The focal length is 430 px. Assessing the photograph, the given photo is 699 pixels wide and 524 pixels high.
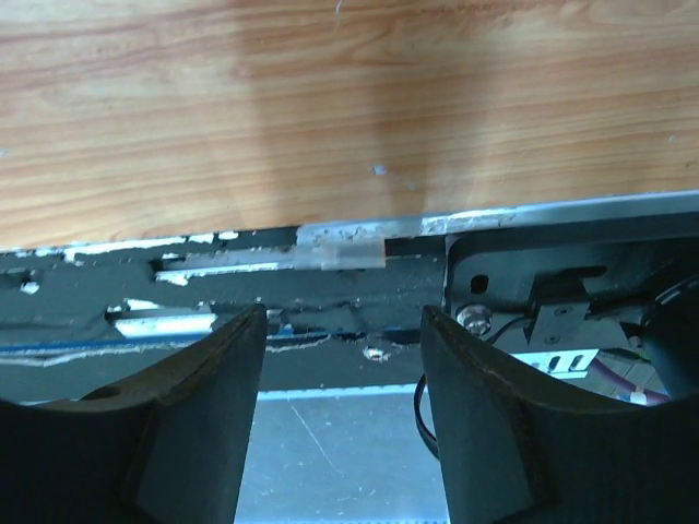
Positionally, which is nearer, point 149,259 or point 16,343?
point 149,259

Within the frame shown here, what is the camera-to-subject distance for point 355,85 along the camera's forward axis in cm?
10.7

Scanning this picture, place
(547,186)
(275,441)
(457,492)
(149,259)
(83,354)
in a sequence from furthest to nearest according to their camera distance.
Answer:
1. (275,441)
2. (83,354)
3. (149,259)
4. (547,186)
5. (457,492)

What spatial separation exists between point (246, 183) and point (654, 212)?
133 mm

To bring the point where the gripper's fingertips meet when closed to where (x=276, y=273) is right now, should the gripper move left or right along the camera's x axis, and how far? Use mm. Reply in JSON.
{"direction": "left", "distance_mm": 20}

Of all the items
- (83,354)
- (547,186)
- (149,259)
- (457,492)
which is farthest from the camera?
(83,354)

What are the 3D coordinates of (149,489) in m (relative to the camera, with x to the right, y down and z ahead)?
(-0.030, 0.035, 0.064)

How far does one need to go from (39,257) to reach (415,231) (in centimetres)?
14.0

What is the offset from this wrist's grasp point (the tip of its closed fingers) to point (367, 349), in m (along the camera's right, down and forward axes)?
(0.016, 0.021, 0.043)

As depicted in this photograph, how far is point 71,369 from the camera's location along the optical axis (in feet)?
0.706

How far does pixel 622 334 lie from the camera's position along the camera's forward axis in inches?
6.44

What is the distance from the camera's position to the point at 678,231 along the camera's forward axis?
0.138m

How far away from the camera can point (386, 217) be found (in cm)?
14.1

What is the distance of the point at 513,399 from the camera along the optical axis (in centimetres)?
7.2

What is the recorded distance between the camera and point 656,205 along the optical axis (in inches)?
5.36

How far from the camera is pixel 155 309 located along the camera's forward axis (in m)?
0.182

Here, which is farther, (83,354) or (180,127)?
(83,354)

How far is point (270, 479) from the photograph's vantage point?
0.363m

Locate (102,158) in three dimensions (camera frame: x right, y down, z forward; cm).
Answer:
(-7.2, -3.0, 12.5)

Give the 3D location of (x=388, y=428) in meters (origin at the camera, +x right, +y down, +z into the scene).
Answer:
(0.027, 0.109, 0.272)

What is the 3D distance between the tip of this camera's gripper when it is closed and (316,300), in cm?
2.7

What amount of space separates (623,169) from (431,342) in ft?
0.250

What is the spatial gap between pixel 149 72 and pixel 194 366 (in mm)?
73

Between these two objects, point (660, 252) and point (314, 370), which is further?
point (314, 370)

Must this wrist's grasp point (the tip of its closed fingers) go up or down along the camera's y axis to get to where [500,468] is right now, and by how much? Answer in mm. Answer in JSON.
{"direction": "down", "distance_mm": 17}

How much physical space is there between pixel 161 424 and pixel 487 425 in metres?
0.057
